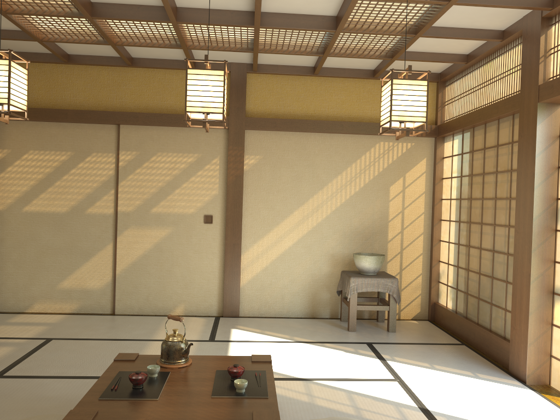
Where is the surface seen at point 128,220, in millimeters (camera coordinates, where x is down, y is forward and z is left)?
(125, 5706, 1785)

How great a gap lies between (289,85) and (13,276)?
3.94 meters

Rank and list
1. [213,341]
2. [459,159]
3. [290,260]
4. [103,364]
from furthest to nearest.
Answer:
1. [290,260]
2. [459,159]
3. [213,341]
4. [103,364]

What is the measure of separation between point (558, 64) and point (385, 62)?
1.93 m

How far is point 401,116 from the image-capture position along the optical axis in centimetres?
279

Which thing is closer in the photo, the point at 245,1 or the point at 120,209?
the point at 245,1

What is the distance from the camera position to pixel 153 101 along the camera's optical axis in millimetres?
5694

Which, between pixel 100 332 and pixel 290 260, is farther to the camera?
pixel 290 260

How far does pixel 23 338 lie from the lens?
15.1 ft

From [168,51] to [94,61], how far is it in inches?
36.5

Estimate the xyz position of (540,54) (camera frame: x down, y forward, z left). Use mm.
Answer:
(-1217, 3805, -2045)

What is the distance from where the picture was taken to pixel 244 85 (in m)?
5.69

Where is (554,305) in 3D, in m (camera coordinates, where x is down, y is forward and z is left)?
(0.76, 3.84, -2.18)

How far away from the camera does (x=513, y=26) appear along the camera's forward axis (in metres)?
4.21

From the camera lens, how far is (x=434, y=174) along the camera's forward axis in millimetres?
5892

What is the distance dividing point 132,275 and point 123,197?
93 cm

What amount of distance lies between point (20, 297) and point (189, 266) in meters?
1.99

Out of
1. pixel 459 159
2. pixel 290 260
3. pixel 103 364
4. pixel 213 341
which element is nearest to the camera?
pixel 103 364

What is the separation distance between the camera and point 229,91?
5.75 metres

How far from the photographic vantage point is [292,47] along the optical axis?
16.1 ft

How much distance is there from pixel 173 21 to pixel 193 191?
212cm

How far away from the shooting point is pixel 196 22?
420cm

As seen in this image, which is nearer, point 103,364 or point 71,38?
point 103,364
